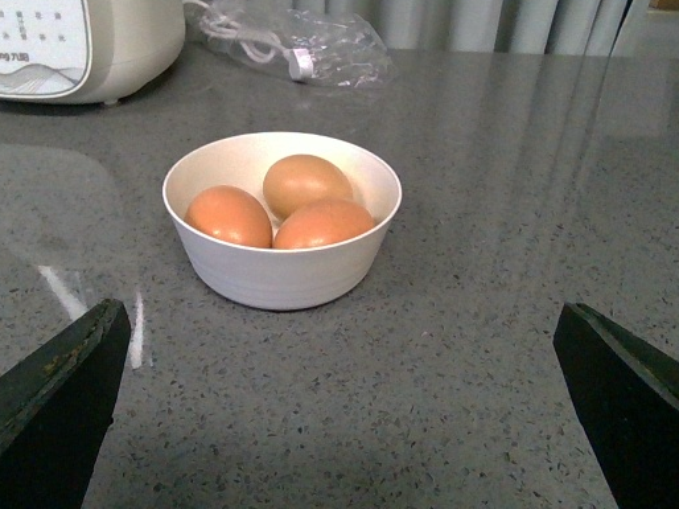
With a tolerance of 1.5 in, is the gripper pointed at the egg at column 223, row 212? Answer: No
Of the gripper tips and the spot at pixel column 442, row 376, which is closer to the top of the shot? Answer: The gripper tips are nearer the top of the shot than the spot at pixel column 442, row 376.
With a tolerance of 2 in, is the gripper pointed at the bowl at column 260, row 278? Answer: No
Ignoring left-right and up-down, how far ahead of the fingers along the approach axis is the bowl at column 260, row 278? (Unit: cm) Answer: That'd be 10.9 cm.
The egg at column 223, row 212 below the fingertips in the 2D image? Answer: No.
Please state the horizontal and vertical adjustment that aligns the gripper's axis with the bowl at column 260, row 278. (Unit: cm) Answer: Go 2.1 cm left and 7.8 cm down.
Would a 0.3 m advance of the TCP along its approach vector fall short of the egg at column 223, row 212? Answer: No
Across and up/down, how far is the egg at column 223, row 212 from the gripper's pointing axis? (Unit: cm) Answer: The gripper should go 4.0 cm left and 6.3 cm down.
